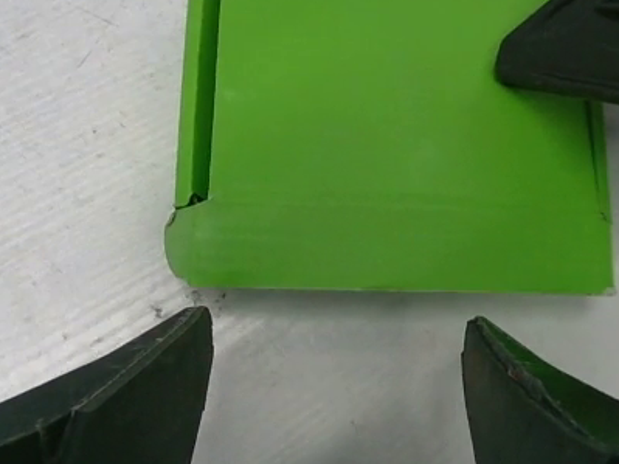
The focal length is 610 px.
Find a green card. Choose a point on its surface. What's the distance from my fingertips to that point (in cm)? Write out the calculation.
Where the fingertips would meet: at (334, 327), depth ≈ 14.9 cm
Green card: at (360, 155), depth ≈ 17.8 cm
Forward = object depth − fingertip depth = 17.8 − 14.9 = 2.9 cm
Right of the fingertips ≈ 0.7 cm
Down from the fingertips ≈ -4.6 cm
Total distance = √(forward² + right² + down²) = √(2.9² + 0.7² + (-4.6)²) = 5.5 cm
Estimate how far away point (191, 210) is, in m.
0.167
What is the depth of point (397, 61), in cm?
18.7
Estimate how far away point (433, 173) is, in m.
0.180
